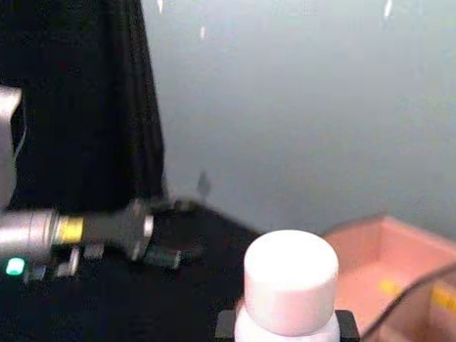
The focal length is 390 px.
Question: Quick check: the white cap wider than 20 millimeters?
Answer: Yes.

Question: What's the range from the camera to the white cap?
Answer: Roughly 127 millimeters.

